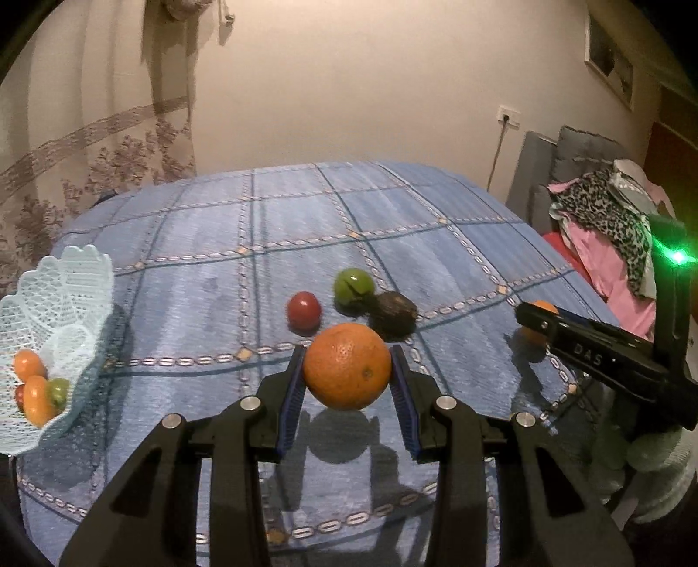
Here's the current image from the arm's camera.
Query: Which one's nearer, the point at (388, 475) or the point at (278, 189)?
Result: point at (388, 475)
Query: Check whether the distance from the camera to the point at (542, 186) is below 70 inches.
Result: Yep.
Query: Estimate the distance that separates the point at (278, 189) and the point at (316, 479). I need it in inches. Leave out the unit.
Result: 15.2
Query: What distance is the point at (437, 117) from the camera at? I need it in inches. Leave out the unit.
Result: 40.5
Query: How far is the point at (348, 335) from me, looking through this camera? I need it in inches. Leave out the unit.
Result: 4.2
